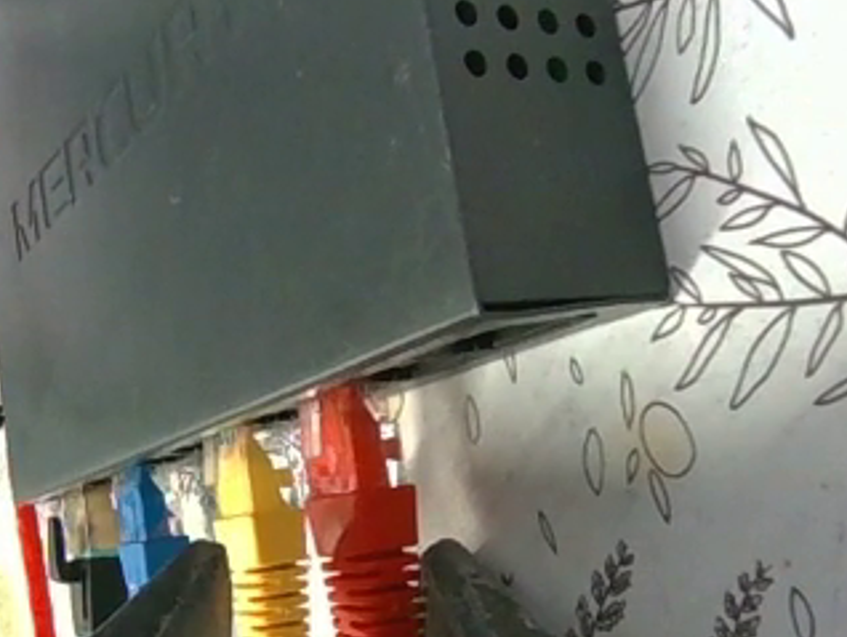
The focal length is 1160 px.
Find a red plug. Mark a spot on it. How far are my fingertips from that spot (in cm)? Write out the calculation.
Where the fingertips would meet: at (327, 560), depth ≈ 14.9 cm
Red plug: at (358, 505), depth ≈ 14.0 cm
Forward = object depth - fingertip depth = 14.0 - 14.9 = -0.9 cm
Right of the fingertips ≈ 0.4 cm
Down from the fingertips ≈ -0.8 cm
Distance = √(forward² + right² + down²) = √((-0.9)² + 0.4² + (-0.8)²) = 1.3 cm
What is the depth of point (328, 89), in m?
0.120
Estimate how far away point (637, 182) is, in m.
0.114
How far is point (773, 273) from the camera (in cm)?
10.5
